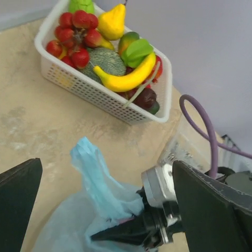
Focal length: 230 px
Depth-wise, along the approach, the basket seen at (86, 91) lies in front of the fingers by 13.1 inches.
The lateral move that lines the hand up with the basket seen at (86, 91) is 2.6 inches to the left.
